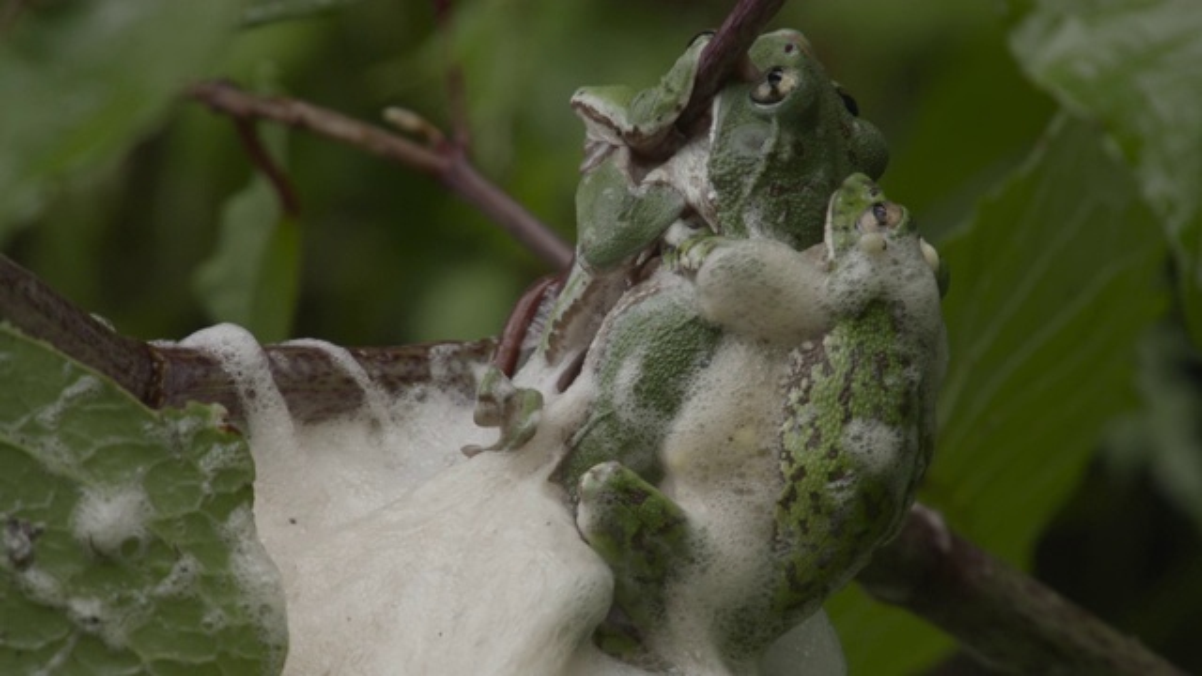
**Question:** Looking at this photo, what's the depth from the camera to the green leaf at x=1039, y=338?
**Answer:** 42.4 centimetres.

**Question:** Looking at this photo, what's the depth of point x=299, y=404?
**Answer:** 29.9 centimetres.

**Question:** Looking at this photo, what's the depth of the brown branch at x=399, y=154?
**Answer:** 41.6 centimetres.

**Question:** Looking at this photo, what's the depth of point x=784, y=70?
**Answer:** 28.9 centimetres.

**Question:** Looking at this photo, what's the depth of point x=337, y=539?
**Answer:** 28.6 centimetres.

